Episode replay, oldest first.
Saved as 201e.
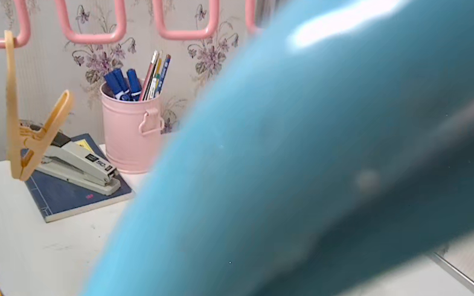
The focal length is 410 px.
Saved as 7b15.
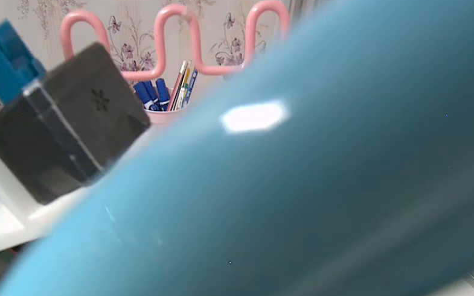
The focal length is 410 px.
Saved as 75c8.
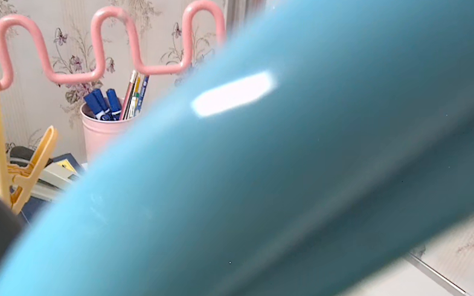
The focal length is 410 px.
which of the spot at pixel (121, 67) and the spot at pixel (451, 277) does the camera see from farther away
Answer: Farther: the spot at pixel (121, 67)
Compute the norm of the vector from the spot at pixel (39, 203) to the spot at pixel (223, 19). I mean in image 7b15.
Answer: It comes to 0.738 meters.
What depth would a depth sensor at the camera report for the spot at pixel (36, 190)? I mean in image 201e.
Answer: Depth: 0.571 meters.
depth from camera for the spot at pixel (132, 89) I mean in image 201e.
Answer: Estimated at 0.669 meters.
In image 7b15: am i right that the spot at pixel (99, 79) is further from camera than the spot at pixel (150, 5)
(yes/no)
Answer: No.
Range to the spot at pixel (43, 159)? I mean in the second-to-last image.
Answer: Estimated at 0.103 meters.
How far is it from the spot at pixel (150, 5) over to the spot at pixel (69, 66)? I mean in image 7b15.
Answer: My estimate is 0.670 meters.
